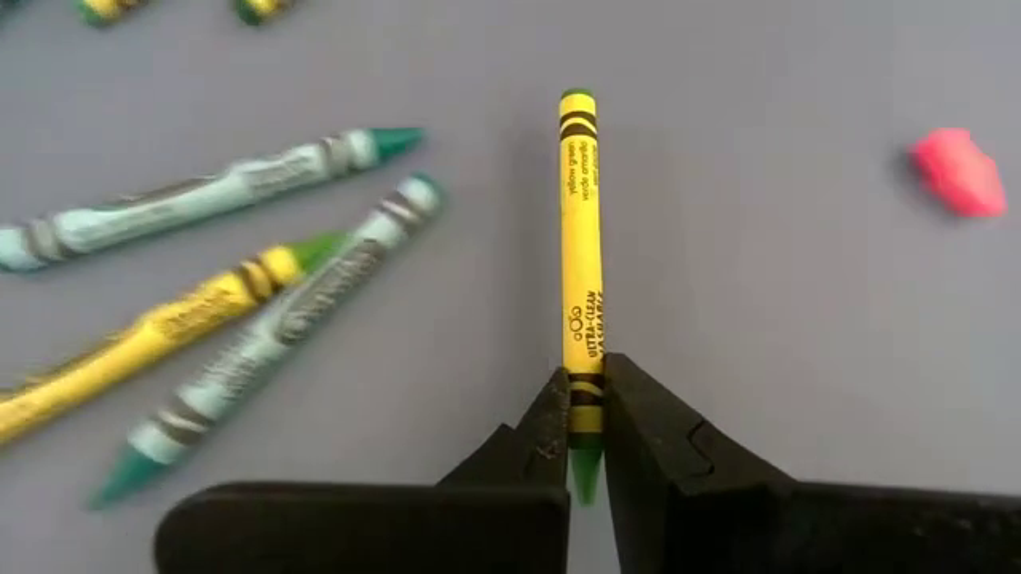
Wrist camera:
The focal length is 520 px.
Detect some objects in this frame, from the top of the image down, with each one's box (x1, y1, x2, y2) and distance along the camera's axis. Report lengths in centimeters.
- teal crayon: [0, 128, 423, 271]; 10.5 cm
- teal crayon: [91, 175, 442, 509]; 9.8 cm

